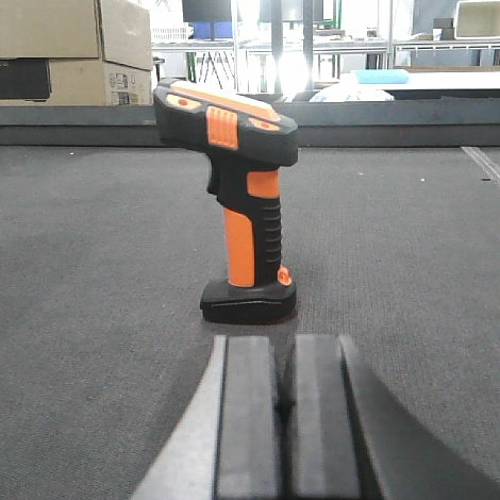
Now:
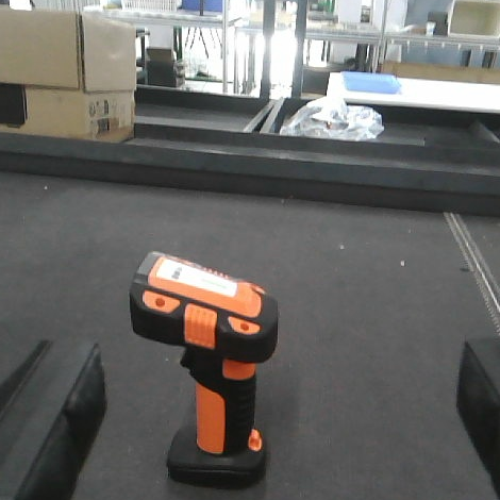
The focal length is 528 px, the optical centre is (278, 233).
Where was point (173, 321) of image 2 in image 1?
[197, 119]
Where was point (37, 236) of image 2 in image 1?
[66, 182]
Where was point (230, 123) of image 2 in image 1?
hidden
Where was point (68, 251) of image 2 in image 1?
[96, 190]
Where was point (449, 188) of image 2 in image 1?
[465, 121]
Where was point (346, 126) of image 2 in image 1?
hidden
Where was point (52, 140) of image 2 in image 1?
[76, 110]
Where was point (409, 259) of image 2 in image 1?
[428, 176]
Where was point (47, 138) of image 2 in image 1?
[71, 108]
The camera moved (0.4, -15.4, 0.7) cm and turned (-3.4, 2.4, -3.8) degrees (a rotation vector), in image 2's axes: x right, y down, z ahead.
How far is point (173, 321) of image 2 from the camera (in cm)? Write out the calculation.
Match in image 1: (197, 119)
Lens distortion: small
Corrected for the turn = (197, 119) rotated by (3.4, -2.4, 3.8) degrees = (182, 79)
Parallax in y = 79 - 321 = -242 px
Pixels from centre = 79 - 233 = -154 px
Depth = (focal length * move down - pixels from centre * move ahead) / parallax = (528 * (-15.4) - (-154) * 0.7) / (-242) = (-8131.2 - (-107.8)) / (-242) = -8023.4 / (-242) = 33.2 cm
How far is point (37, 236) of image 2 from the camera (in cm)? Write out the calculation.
Match in image 1: (66, 182)
Lens distortion: small
Corrected for the turn = (66, 182) rotated by (3.4, -2.4, 3.8) degrees = (43, 134)
Parallax in y = 134 - 236 = -102 px
Pixels from centre = 134 - 233 = -99 px
Depth = (focal length * move down - pixels from centre * move ahead) / parallax = (528 * (-15.4) - (-99) * 0.7) / (-102) = (-8131.2 - (-69.3)) / (-102) = -8061.9 / (-102) = 79.0 cm
